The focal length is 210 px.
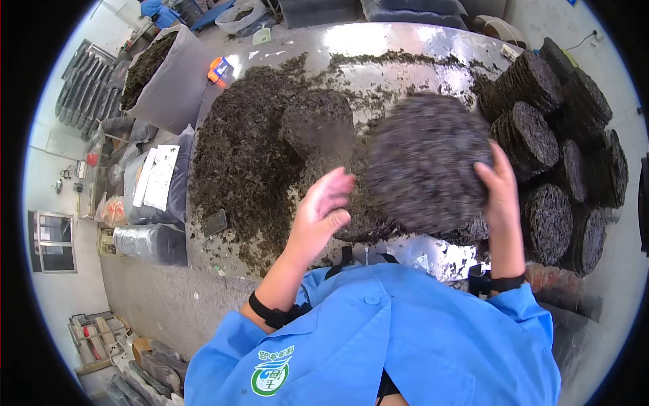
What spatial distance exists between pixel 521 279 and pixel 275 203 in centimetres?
70.5

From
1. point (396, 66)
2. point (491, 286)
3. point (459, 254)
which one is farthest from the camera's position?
point (396, 66)

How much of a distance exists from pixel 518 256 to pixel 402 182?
227 mm

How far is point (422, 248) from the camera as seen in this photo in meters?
0.62

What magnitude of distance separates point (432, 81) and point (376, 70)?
0.742ft

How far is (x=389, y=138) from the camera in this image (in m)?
0.26

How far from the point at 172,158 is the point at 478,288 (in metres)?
1.13

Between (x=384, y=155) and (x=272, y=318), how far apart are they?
29.3 cm

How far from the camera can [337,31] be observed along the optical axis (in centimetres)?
75.2

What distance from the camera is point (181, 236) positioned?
0.79m

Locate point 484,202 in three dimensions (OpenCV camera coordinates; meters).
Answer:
(0.224, -0.002, 0.263)

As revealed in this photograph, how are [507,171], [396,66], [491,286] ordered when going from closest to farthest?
1. [507,171]
2. [491,286]
3. [396,66]

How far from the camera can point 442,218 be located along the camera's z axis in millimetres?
271

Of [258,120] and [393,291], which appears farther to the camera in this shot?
[258,120]

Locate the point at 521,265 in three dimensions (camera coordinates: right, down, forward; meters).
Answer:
(0.285, 0.098, 0.219)

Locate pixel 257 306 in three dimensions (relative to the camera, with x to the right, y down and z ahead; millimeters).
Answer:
(-126, 160, 275)

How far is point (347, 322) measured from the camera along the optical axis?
20.7cm

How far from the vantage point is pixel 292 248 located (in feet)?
0.91

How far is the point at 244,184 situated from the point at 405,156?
58.9cm

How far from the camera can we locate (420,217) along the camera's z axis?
275 mm

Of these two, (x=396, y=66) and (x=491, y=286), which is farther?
(x=396, y=66)

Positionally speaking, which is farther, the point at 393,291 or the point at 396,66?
the point at 396,66

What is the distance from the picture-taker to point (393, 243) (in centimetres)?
63.1
